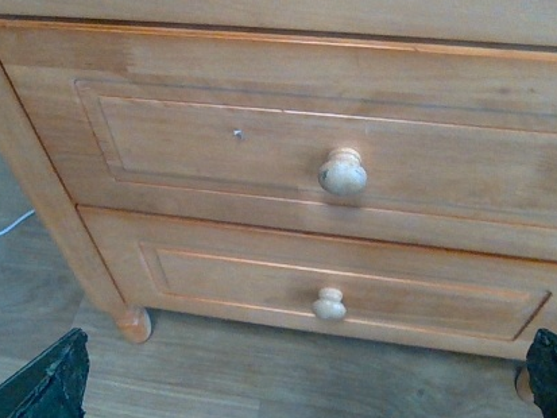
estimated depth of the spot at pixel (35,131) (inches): 12.6
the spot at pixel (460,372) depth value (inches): 21.8
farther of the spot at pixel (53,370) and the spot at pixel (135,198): spot at pixel (135,198)
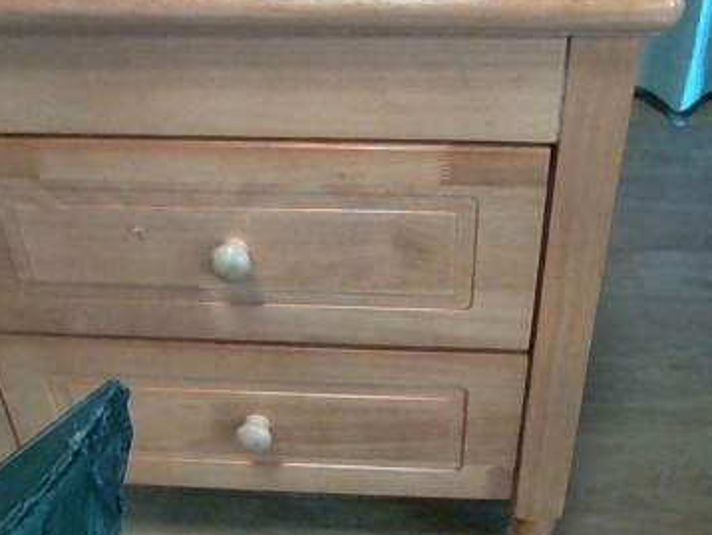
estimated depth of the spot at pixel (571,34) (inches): 15.2
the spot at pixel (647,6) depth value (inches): 14.6
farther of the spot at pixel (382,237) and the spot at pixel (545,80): spot at pixel (382,237)
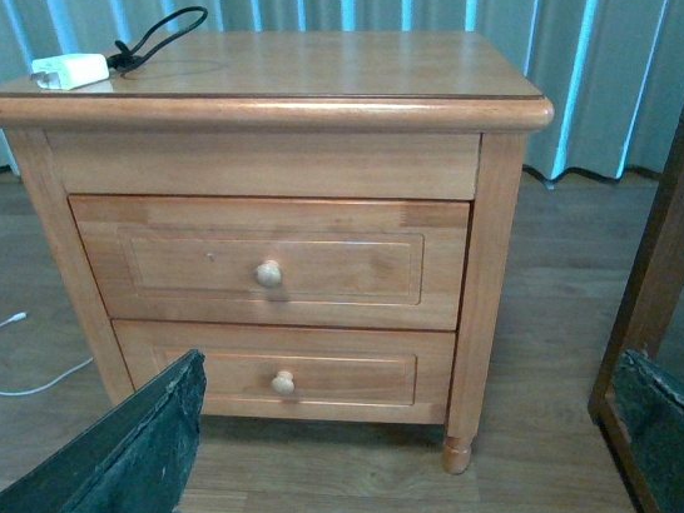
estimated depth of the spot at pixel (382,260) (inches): 18.6
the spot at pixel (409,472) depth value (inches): 25.9
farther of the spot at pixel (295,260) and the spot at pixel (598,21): spot at pixel (598,21)
